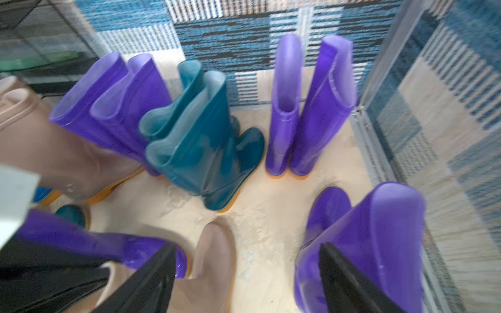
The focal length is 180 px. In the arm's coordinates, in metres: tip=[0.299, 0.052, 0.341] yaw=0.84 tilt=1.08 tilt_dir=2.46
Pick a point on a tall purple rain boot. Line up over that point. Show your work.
Tall purple rain boot: at (333, 96)
Spot straight below the gripper: (264, 280)
Gap right in the picture ≈ 0.109 m
Gap up in the picture ≈ 0.187 m
Picture right, in the arm's axes = (cos(yaw), sin(yaw)) = (cos(0.84), sin(0.84)) = (0.667, 0.745)
Picture up, in the arm's axes = (-sin(yaw), cos(yaw)) = (-0.745, 0.667)
Move = gap right * picture right + gap up * picture up = 0.109 * (0.667, 0.745) + 0.187 * (-0.745, 0.667) = (-0.067, 0.206) m
Target = tip + move = (0.299, 0.052) + (-0.067, 0.206) = (0.232, 0.258) m
Distance to move = sqrt((-0.067)^2 + 0.206^2) = 0.217 m
Lined up already (within 0.02 m)? 0.217 >= 0.02, so no
